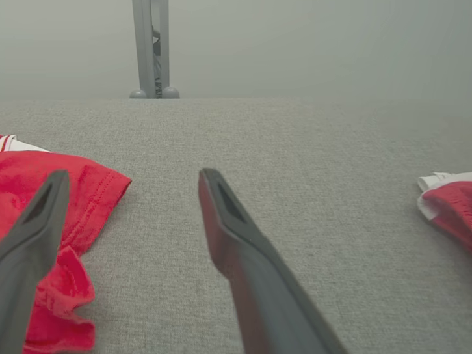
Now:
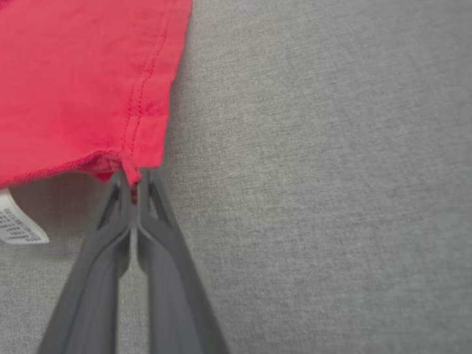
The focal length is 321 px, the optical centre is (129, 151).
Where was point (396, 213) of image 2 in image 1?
out of view
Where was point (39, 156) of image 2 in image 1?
out of view
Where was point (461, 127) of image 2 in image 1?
out of view
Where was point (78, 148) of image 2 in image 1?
out of view
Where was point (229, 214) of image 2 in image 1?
out of view
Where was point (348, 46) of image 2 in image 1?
out of view
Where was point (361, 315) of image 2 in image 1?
out of view
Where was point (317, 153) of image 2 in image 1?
out of view
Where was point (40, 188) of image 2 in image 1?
out of view
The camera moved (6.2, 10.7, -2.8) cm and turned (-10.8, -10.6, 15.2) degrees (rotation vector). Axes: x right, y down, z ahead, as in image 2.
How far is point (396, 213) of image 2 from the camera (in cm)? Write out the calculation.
In image 1: out of view, so can't triangulate
Estimated depth ≈ 11.2 cm
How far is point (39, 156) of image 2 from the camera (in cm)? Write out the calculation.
In image 1: out of view, so can't triangulate
Estimated depth ≈ 15.9 cm
